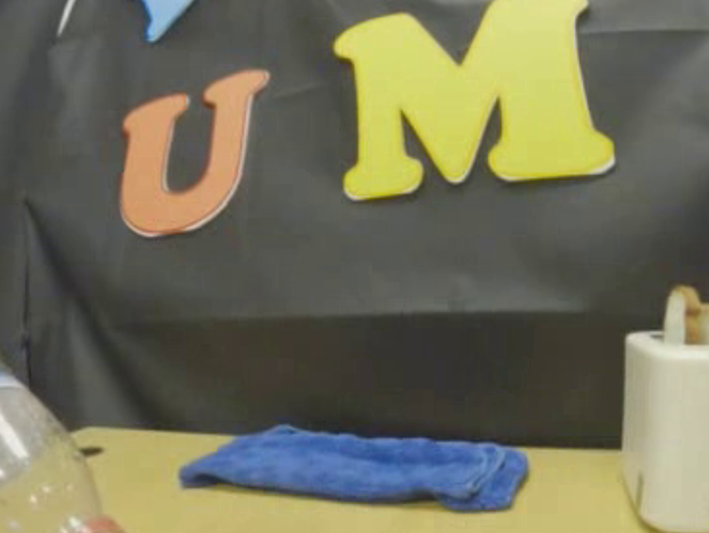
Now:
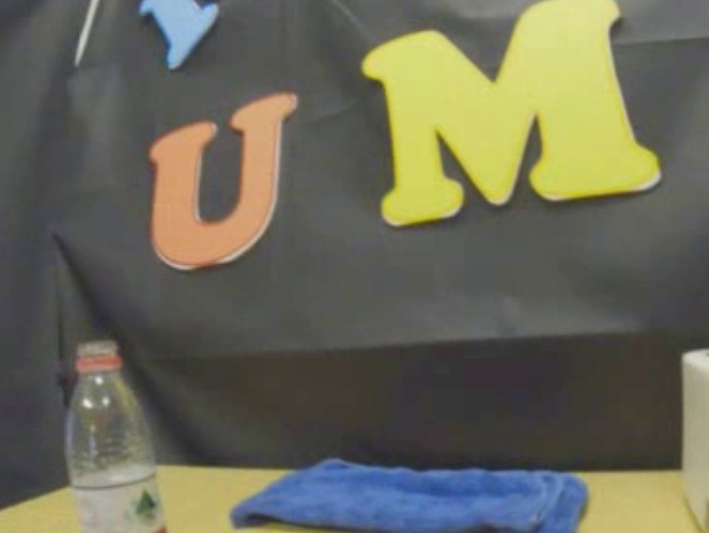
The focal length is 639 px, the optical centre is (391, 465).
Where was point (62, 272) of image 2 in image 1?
[31, 236]
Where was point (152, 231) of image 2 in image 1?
[120, 199]
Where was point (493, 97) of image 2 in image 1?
[458, 80]
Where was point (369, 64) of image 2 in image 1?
[341, 44]
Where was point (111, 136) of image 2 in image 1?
[88, 106]
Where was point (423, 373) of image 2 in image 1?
[374, 345]
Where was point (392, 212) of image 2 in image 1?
[353, 187]
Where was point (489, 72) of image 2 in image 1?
[456, 56]
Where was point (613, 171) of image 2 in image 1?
[569, 155]
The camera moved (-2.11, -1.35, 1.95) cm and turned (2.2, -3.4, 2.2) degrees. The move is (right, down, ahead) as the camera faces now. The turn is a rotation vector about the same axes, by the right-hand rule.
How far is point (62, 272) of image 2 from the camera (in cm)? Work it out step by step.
Same point in image 1: (31, 236)
Lens distortion: too large to triangulate
Estimated depth ≈ 117.7 cm
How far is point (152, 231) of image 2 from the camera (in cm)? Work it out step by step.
Same point in image 1: (120, 199)
Lens distortion: too large to triangulate
Estimated depth ≈ 104.0 cm
